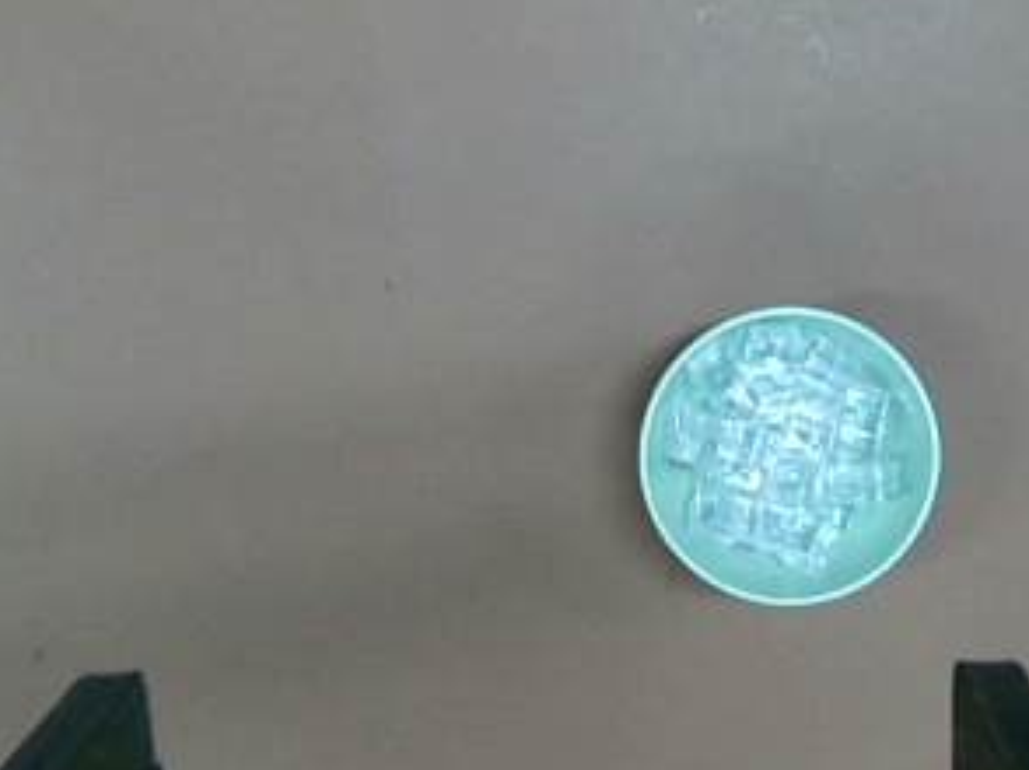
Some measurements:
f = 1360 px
<question>Looking at the green bowl, how wide is it?
A. 0.135 m B. 0.074 m C. 0.249 m</question>
<answer>A. 0.135 m</answer>
<question>Need depth of the green bowl from the camera.
A. 0.611 m B. 1.257 m</question>
<answer>A. 0.611 m</answer>
